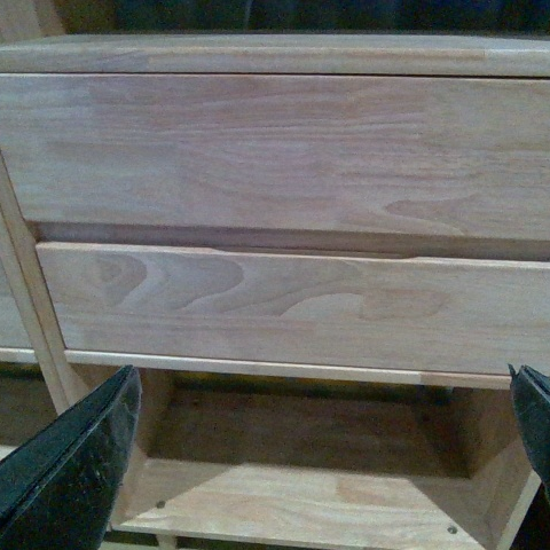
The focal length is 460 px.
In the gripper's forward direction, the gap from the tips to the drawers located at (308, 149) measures 300 millimetres.
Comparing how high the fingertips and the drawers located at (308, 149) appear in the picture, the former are lower.
